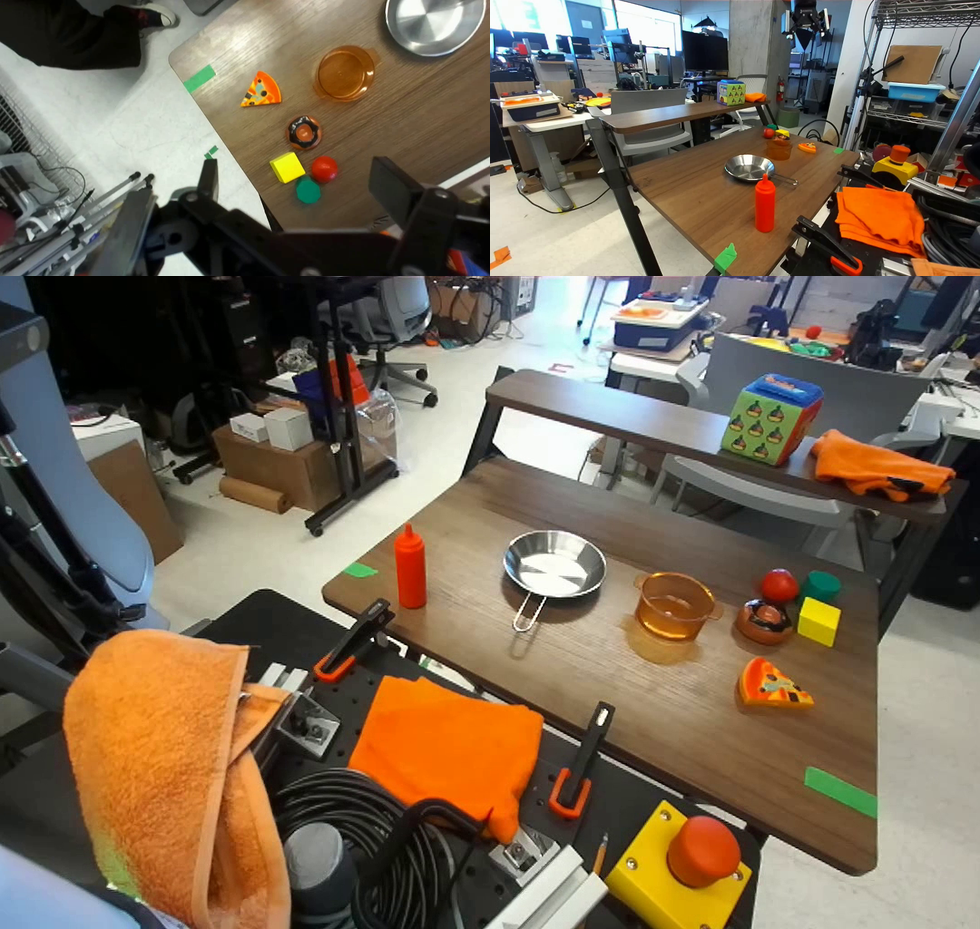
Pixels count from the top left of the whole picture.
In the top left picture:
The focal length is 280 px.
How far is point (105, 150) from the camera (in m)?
1.304
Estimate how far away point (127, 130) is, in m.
1.280
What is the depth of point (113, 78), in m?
1.255
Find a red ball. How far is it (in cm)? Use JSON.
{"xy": [325, 168], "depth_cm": 45.5}
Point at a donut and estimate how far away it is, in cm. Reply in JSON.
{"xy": [304, 133], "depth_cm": 46.3}
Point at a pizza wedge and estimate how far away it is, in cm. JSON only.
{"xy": [263, 90], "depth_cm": 47.5}
